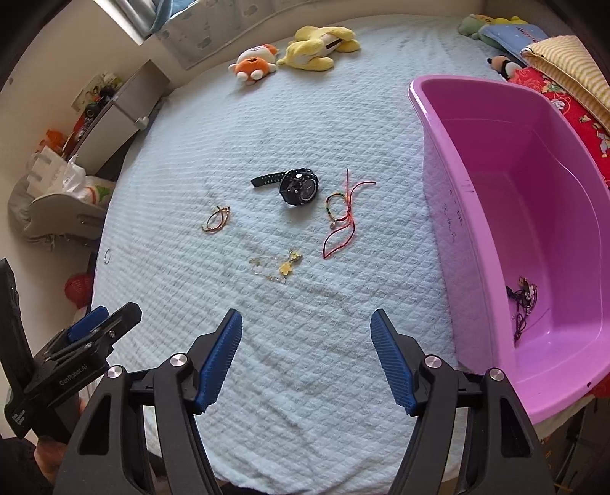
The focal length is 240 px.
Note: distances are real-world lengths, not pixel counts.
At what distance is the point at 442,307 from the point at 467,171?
23.6cm

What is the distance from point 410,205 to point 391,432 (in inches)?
13.34

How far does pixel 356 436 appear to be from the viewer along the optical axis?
0.841ft

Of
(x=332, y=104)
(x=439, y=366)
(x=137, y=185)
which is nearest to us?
(x=439, y=366)

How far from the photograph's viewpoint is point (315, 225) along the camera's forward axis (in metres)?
0.369

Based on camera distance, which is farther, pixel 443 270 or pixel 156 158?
pixel 156 158

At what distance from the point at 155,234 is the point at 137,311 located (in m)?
0.436

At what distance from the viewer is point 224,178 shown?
1.544 ft

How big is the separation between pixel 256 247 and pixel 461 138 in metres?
0.372

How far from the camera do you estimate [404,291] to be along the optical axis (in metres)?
0.301

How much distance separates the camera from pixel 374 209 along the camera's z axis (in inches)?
13.71

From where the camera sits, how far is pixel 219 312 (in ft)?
1.233

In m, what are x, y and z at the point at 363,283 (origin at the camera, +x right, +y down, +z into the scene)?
(0.080, 0.033, 0.322)

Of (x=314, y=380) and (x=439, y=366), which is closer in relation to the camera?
(x=439, y=366)

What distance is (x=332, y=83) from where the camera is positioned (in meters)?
0.471

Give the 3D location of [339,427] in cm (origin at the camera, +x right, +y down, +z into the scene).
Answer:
(4.7, 23.8, 26.8)

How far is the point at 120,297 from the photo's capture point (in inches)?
19.30

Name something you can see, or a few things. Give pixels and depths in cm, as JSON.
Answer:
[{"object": "pink tub", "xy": [496, 190], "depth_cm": 29.1}]
